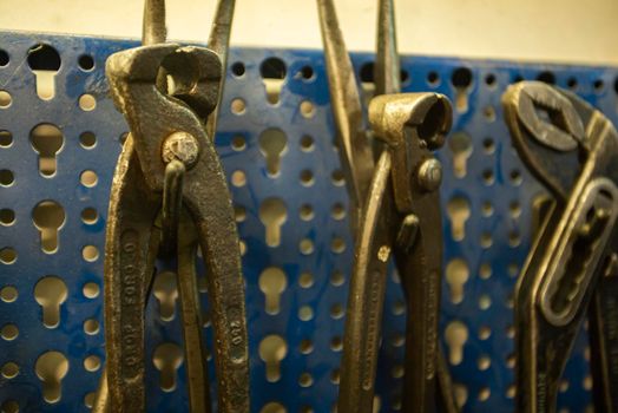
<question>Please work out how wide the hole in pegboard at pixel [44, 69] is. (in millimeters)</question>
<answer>My estimate is 12 mm.</answer>
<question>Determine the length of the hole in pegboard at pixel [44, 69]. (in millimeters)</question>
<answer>around 24 mm</answer>
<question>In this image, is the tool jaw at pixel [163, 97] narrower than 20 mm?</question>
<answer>no</answer>
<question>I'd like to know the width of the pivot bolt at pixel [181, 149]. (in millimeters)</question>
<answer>It measures about 12 mm.</answer>
